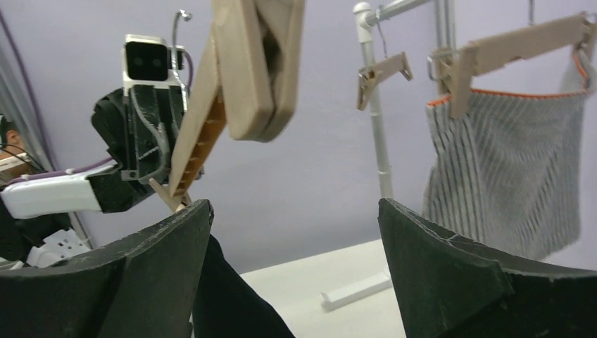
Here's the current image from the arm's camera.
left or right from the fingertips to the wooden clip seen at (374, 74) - Right.
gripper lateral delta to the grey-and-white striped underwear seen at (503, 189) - Right: 21 centimetres.
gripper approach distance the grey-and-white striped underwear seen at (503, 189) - 10 centimetres.
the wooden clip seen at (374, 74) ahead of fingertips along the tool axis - 35 centimetres.
